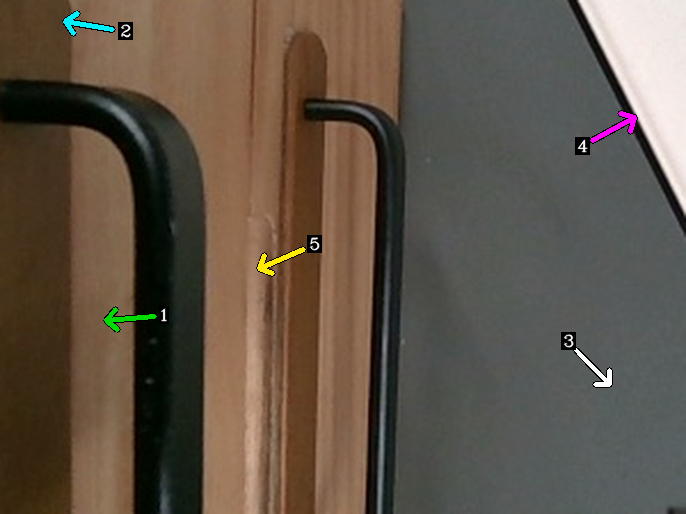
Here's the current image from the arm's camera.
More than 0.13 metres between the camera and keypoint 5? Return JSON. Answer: {"estimate": true}
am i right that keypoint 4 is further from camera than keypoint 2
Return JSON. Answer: {"estimate": true}
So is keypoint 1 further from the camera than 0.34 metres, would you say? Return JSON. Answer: {"estimate": false}
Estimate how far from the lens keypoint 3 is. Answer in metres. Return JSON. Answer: {"estimate_m": 0.395}
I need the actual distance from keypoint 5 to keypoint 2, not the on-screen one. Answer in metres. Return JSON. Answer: {"estimate_m": 0.109}
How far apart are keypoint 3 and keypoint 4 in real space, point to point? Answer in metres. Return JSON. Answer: {"estimate_m": 0.122}
